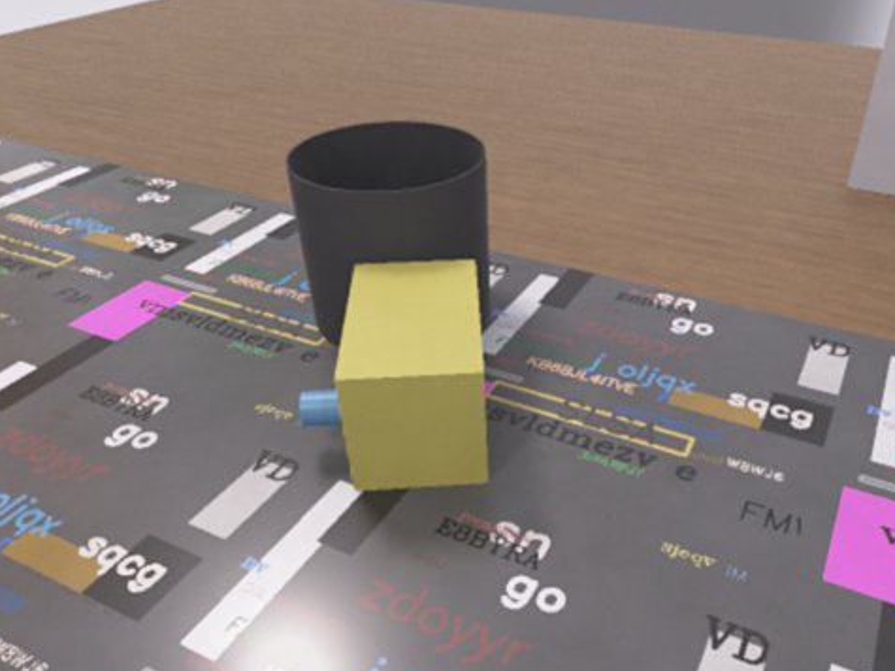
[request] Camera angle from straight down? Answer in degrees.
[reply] 57°
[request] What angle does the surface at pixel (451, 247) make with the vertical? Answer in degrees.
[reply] 0°
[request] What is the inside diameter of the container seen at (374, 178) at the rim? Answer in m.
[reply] 0.110 m
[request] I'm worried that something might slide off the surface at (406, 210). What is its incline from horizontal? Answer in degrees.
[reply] 90°
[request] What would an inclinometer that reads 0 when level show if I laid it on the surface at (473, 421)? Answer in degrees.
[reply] 90°
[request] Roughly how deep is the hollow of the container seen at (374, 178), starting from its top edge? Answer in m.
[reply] 0.096 m
